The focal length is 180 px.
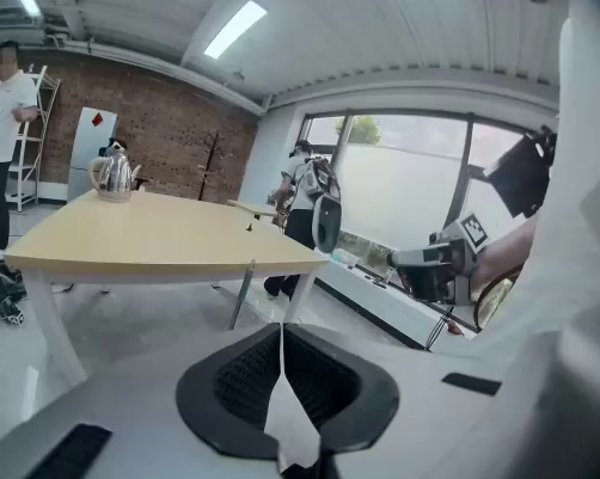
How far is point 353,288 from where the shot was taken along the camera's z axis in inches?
68.58

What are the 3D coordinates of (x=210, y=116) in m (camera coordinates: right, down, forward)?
(-1.277, -1.862, 2.173)

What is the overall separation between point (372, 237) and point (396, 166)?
2.557ft

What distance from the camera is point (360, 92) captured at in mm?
1744

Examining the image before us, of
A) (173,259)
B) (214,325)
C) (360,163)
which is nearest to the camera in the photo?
(173,259)

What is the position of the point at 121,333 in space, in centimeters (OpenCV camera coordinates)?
(-82.3, 45.7, 54.5)

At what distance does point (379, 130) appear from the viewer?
1.82 meters

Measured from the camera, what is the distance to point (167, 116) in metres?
1.76

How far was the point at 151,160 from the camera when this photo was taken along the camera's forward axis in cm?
184.2

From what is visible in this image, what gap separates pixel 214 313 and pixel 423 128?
2443 millimetres

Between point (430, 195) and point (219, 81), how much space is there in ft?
10.54

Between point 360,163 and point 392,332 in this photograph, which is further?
point 360,163

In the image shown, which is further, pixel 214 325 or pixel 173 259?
pixel 214 325

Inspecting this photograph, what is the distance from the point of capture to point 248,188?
2.87 metres

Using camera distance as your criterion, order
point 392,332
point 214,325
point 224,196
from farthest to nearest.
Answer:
point 224,196 > point 392,332 > point 214,325

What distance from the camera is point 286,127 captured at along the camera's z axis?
2.35m

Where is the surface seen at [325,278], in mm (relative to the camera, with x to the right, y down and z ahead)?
(280, 424, 1926)

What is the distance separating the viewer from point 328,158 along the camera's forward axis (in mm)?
2262

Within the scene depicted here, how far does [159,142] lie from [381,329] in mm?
3361

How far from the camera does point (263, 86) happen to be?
2254 mm

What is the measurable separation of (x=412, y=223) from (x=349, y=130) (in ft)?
4.41

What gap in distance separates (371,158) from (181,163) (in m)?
2.53

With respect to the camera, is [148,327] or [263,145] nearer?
[148,327]
